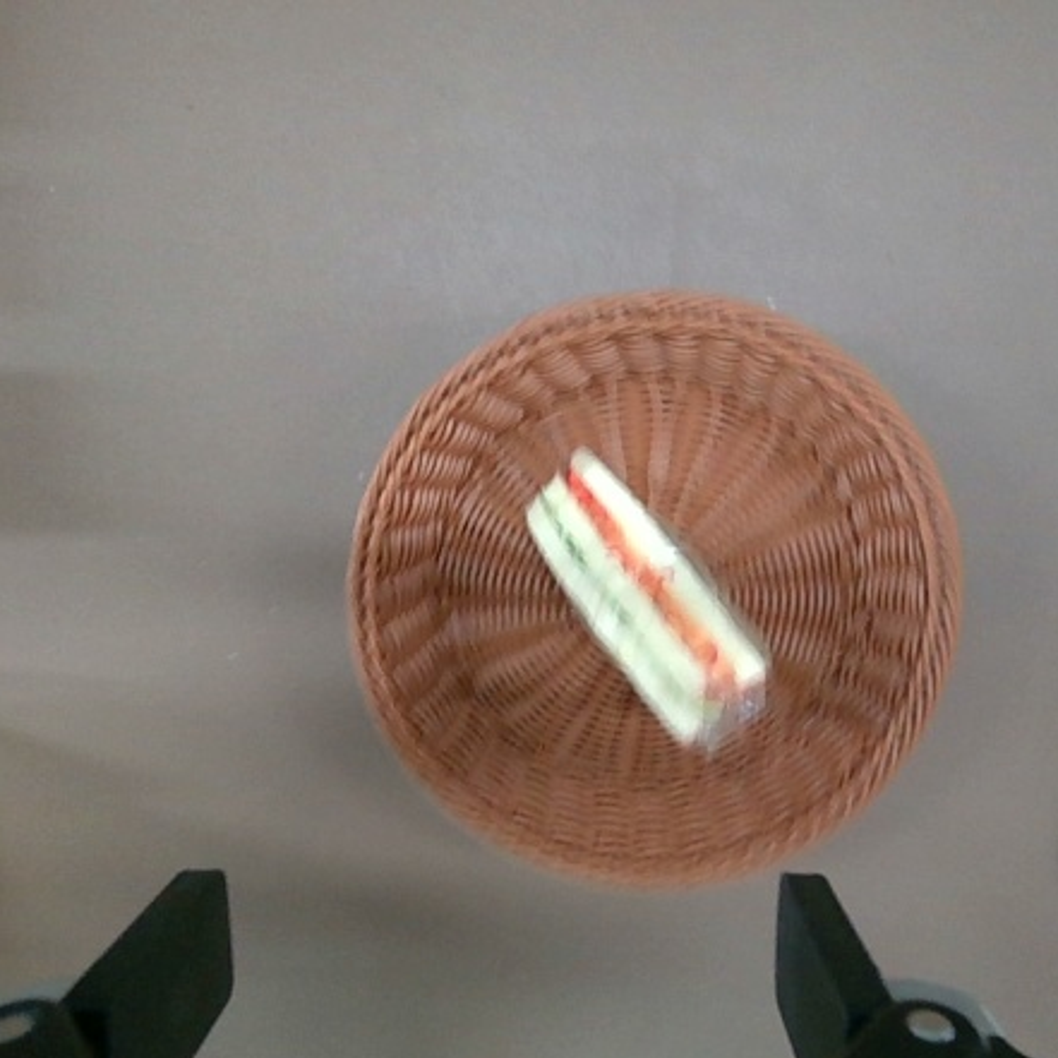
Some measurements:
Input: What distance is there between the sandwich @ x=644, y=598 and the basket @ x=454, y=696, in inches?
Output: Approximately 5.5 in
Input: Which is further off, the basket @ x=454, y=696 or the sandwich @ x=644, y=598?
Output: The basket
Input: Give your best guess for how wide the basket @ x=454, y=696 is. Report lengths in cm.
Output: Approximately 28.8 cm
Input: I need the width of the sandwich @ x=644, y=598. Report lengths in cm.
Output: Approximately 5.1 cm
